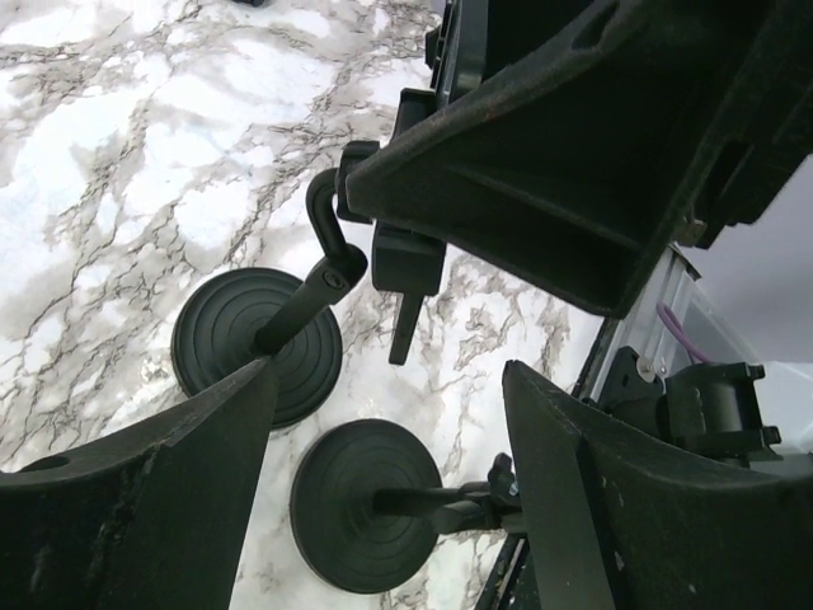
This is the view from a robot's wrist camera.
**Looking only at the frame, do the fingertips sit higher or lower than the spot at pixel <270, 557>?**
Higher.

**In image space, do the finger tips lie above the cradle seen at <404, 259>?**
No.

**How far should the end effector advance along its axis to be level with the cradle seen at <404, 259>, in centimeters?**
3.0 centimeters.

